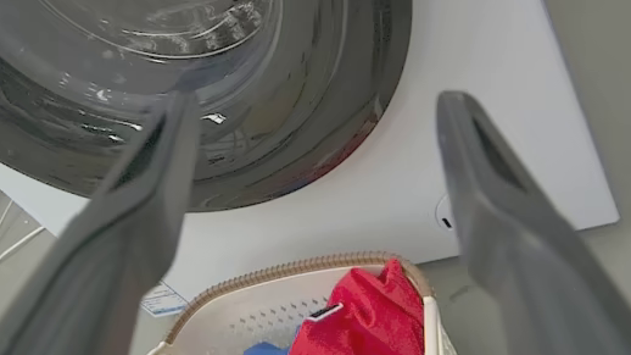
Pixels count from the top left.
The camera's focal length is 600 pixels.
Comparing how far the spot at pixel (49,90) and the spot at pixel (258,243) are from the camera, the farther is the spot at pixel (258,243).
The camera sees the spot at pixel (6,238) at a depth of 51.8 inches.
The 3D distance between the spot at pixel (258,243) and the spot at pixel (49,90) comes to 11.1 inches.
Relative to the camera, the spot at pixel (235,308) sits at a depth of 26.7 inches.
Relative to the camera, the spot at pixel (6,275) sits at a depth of 48.0 inches.
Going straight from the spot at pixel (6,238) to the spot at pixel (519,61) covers 47.1 inches.
